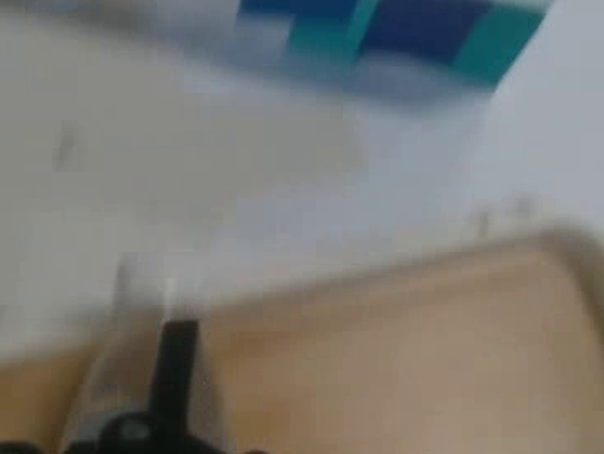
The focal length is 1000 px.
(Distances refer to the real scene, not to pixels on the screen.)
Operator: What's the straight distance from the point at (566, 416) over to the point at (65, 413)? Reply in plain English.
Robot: Roughly 0.195 meters.
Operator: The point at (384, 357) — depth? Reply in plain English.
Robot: Estimated at 0.403 meters.
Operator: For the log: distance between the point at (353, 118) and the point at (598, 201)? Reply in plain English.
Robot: About 0.112 meters apart.
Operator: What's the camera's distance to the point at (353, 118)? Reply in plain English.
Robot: Estimated at 0.437 meters.
